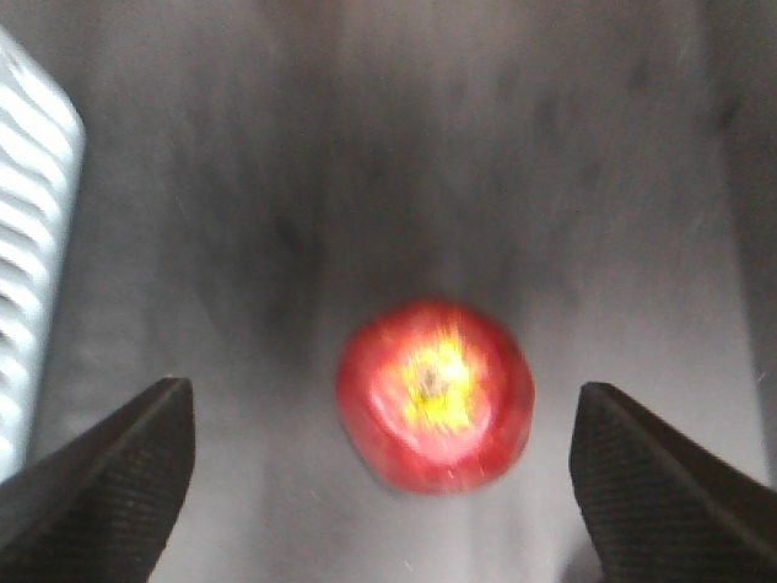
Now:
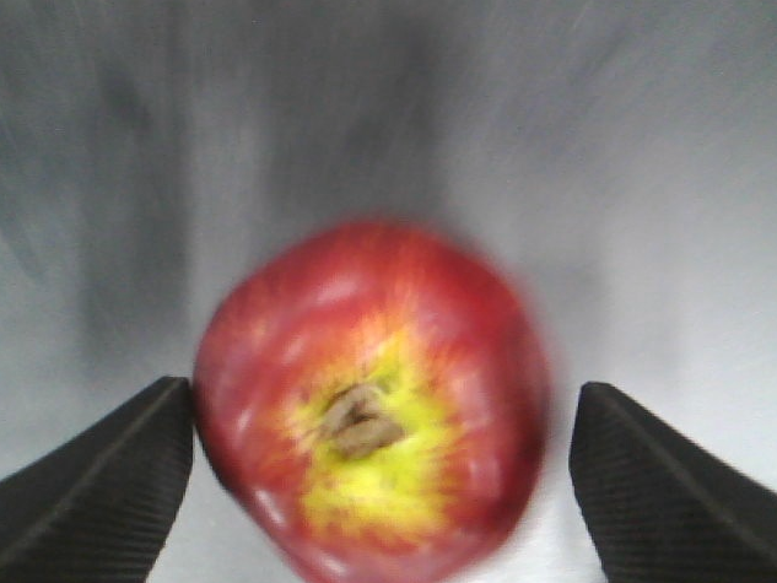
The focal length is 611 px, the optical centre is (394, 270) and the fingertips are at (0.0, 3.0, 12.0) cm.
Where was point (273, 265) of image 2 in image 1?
[385, 316]
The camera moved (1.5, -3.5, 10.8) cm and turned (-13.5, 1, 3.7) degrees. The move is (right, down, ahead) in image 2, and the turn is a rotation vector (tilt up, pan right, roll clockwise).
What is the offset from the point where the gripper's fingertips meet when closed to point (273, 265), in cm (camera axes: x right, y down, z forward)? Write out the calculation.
Same point in image 1: (385, 316)
Lens distortion: small
With the camera's turn undone = (385, 316) rotated by (13.5, -1, -3.7) degrees = (372, 172)
Shift in x = 372 - 273 = 99 px
Pixels from centre = 372 - 394 = -22 px
Depth = (focal length * move right - pixels from centre * move ahead) / shift = (611 * 1.5 - (-22) * 10.8) / 99 = (916.5 - (-237.6)) / 99 = 1154.1 / 99 = 11.7 cm
Right of the camera = (x - centre x) * depth / focal length = (273 - 394) * 11.7 / 611 = -2.3 cm
Down from the camera = (y - centre y) * depth / focal length = (265 - 270) * 11.7 / 611 = -0.1 cm
Offset = (right, down, depth) - fingertips = (-2.3, -0.1, 11.7) - (0.0, 3.0, 12.0) = (-2.3, -3.1, -0.3) cm
Between the fingers? no
